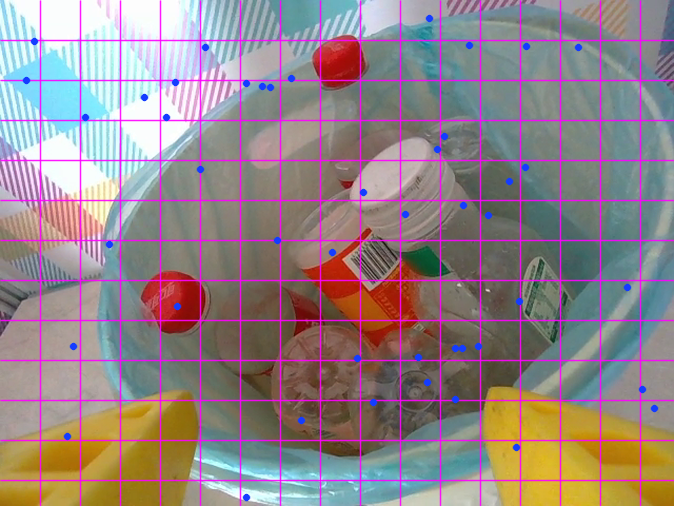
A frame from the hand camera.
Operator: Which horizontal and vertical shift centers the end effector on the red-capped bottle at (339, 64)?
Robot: 0.2 centimeters to the right, then 6.6 centimeters up
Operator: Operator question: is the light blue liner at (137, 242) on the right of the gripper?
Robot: no
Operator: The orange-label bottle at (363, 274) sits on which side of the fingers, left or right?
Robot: right
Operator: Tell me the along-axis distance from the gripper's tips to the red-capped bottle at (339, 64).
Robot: about 19.4 centimeters
